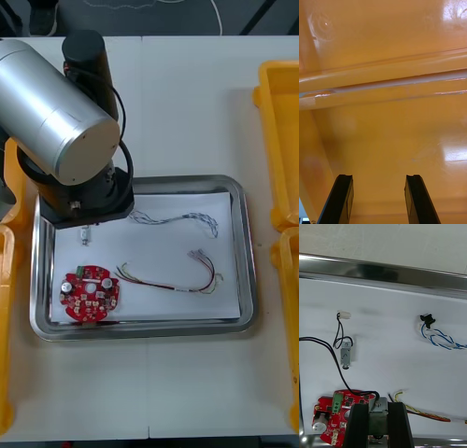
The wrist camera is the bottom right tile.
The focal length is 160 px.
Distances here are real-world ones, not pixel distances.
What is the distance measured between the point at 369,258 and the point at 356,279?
3.3cm

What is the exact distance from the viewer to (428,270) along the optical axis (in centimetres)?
11.4

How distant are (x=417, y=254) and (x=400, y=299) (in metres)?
0.04

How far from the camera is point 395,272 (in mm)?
113

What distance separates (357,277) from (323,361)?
10.2 cm

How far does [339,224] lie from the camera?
0.402ft

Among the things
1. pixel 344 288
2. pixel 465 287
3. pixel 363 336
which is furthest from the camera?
pixel 363 336

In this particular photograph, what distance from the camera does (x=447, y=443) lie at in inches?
9.82

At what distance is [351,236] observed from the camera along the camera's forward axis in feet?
0.42

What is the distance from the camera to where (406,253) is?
0.14 meters

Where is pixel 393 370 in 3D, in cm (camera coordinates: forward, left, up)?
(18.5, -1.2, -3.9)

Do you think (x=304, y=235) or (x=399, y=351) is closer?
(x=304, y=235)

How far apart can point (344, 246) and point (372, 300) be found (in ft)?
0.16

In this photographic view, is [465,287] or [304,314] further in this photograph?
[304,314]

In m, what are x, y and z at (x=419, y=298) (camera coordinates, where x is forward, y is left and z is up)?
(0.151, -0.034, 0.035)

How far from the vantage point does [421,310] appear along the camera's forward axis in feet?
0.51

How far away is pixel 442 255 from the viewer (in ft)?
0.46

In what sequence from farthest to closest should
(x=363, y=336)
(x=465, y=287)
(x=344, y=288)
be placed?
(x=363, y=336) → (x=344, y=288) → (x=465, y=287)

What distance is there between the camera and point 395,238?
0.13 meters

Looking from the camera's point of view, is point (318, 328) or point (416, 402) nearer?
point (318, 328)

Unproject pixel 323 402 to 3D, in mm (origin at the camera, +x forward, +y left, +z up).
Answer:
(193, 71, -80)

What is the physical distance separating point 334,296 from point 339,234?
50mm

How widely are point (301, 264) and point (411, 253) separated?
0.09 m
